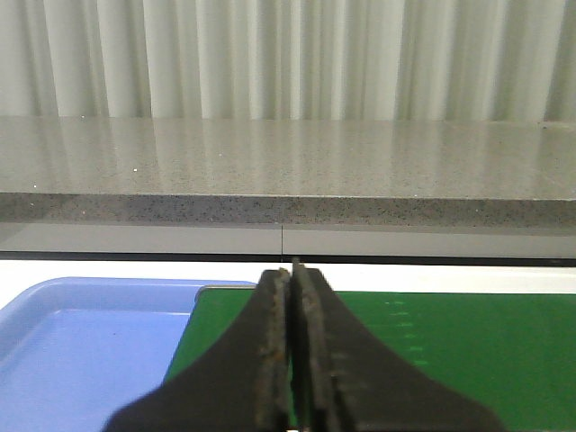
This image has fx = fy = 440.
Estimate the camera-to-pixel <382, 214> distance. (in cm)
About 57 centimeters.
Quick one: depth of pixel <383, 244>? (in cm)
I'd estimate 59 centimeters.
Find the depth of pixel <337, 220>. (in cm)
I'd say 57 centimeters.
